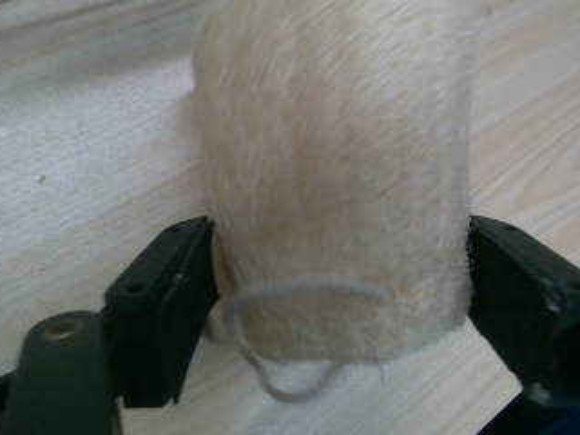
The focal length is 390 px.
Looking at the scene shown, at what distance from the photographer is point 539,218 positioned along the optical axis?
169 millimetres

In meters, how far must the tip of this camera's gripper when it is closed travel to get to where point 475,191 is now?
0.078

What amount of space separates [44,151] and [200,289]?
2.46 inches

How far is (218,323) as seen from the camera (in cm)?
10.6

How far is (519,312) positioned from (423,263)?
2.1 centimetres

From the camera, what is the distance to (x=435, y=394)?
15.1cm

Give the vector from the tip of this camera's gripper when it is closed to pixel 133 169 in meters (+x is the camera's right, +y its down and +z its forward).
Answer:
(-0.058, -0.020, 0.001)

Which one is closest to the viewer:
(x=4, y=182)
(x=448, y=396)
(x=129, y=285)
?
(x=129, y=285)

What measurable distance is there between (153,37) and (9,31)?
0.036 m

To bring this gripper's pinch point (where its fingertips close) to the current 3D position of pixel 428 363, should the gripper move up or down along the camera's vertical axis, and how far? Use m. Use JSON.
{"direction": "down", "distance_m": 0.050}

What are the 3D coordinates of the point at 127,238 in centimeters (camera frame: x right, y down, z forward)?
(-4.6, 0.6, 11.3)

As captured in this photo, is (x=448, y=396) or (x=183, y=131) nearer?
(x=183, y=131)

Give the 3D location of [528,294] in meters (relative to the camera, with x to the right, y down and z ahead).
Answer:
(0.043, 0.014, 0.070)

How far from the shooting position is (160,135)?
0.381 feet

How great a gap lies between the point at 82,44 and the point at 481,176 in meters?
0.147

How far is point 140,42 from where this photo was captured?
0.374ft

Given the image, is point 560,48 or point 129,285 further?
point 560,48

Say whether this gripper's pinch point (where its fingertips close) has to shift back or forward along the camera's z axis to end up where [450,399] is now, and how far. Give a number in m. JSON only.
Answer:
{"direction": "forward", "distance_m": 0.041}

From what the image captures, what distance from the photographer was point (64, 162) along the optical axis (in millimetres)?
108

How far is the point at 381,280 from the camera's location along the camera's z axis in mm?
72

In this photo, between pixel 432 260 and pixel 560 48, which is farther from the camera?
pixel 560 48

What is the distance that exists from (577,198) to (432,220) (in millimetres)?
150

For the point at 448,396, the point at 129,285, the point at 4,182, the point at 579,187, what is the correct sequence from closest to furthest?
the point at 129,285 < the point at 4,182 < the point at 448,396 < the point at 579,187

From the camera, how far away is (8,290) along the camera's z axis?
10.4cm

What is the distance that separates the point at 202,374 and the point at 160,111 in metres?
0.080

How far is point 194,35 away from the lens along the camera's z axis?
119 millimetres

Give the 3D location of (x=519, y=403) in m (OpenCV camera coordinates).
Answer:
(0.099, 0.080, 0.166)
